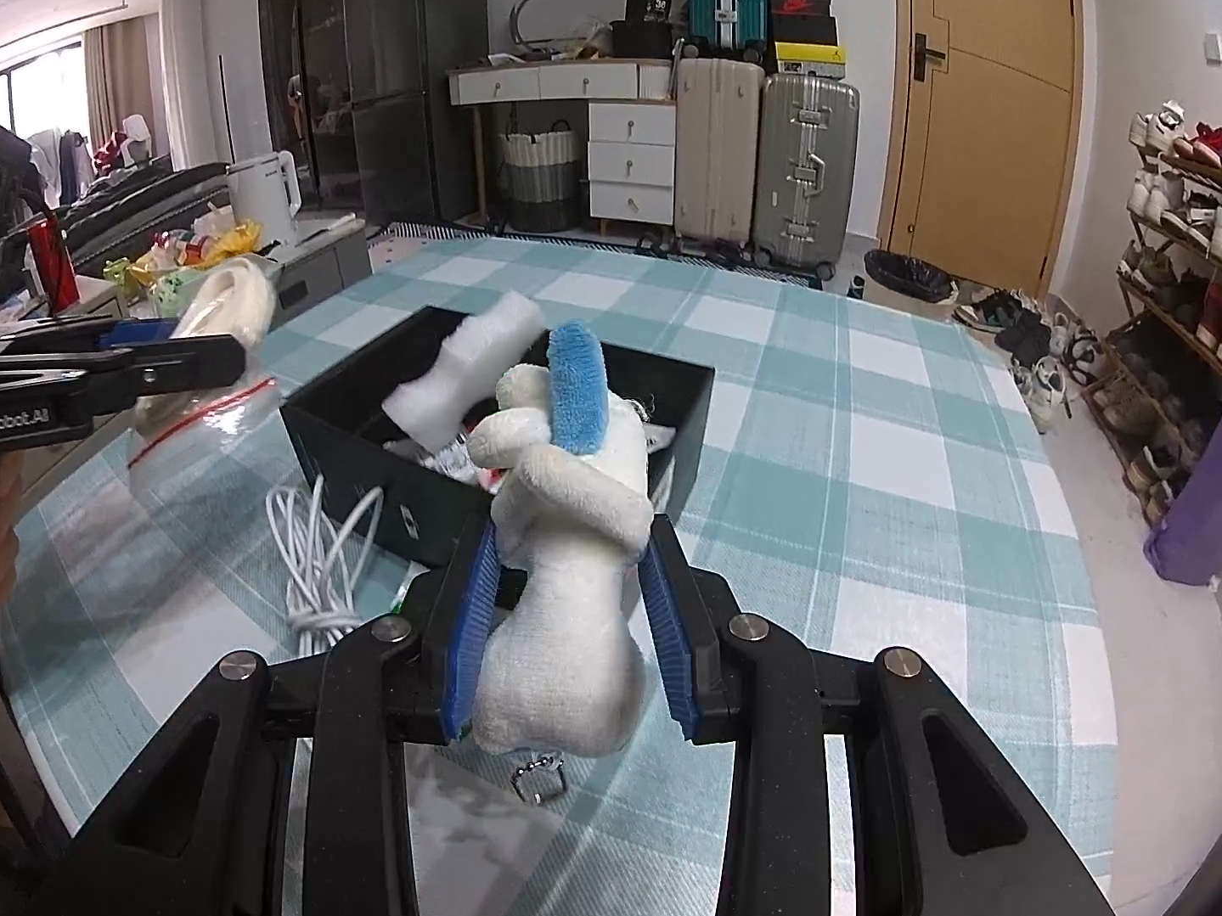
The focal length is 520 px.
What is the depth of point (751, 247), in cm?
182.4
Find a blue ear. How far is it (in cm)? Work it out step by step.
Location: (573, 349)
Edges: (550, 389), (606, 386)
Apparent size = sqrt((606 - 550)^2 + (389 - 386)^2) = 56 px
Actual size: about 1.3 cm
Distance from the camera = focal length * actual size / apparent size = 520 * 1.3 / 56 = 12.1 cm
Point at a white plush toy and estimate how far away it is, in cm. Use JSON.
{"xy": [559, 682], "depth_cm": 9.1}
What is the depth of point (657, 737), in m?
0.166
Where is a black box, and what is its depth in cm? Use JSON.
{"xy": [790, 27], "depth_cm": 137.6}
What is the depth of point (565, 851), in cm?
12.9
